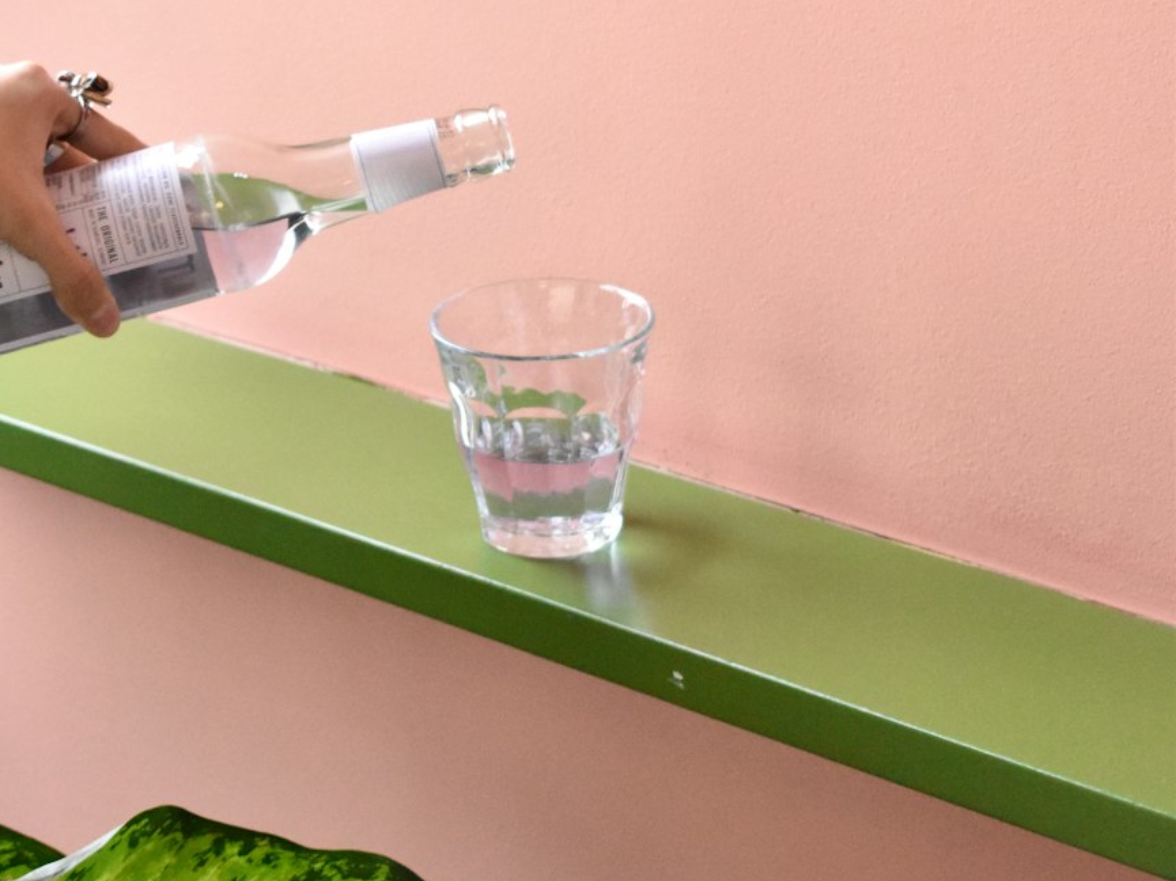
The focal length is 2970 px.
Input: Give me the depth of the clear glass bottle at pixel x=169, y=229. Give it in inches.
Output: 40 in
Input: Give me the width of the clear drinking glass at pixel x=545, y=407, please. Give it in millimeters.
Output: 69 mm
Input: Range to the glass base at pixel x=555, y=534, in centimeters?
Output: 111 cm
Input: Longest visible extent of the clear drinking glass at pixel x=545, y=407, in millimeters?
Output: 105 mm
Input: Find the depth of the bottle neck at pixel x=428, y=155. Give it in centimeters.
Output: 102 cm
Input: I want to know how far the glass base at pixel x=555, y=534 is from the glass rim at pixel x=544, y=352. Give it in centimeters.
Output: 7 cm
